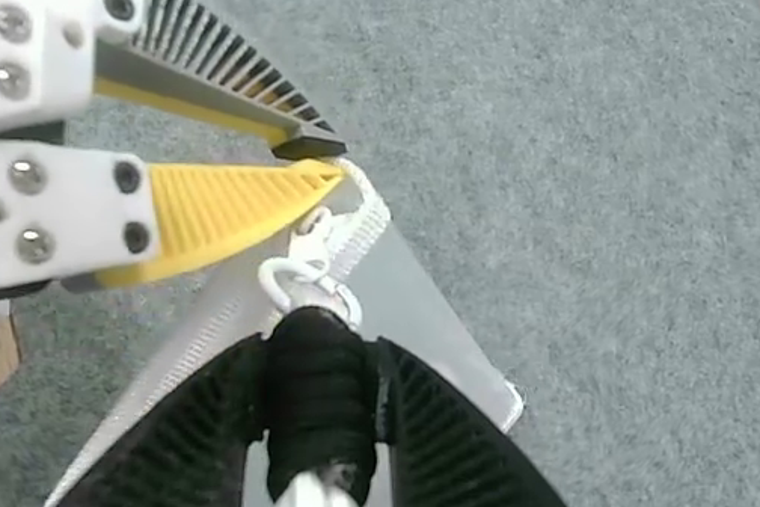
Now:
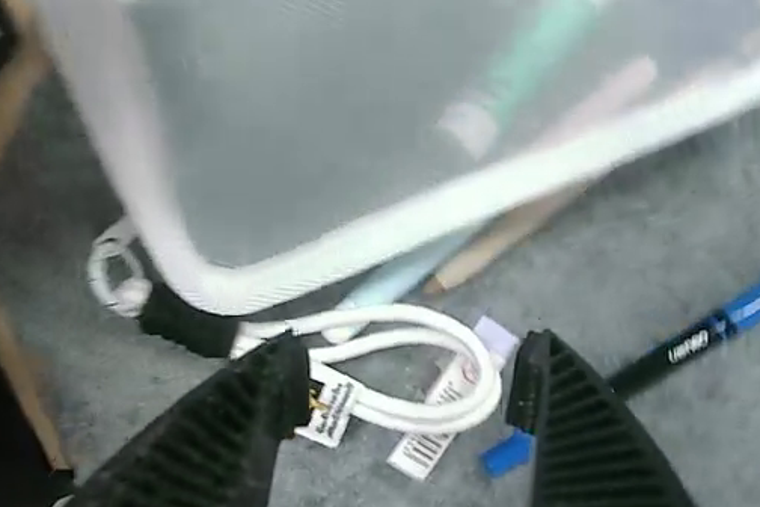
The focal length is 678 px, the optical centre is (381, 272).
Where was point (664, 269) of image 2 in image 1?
out of view
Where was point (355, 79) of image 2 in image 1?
hidden
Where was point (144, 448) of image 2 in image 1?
on the gripper
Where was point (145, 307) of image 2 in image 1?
out of view
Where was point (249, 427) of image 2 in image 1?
on the gripper
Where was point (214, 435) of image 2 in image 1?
on the gripper
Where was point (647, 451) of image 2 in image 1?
on the gripper
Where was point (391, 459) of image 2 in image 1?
out of view
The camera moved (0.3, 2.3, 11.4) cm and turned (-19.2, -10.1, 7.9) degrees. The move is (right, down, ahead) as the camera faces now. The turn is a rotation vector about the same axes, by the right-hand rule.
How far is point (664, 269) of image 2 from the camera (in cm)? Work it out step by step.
In image 1: out of view, so can't triangulate
Depth ≈ 24.2 cm
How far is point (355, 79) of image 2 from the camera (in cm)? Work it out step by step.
In image 1: hidden, so can't triangulate
Depth ≈ 22.3 cm
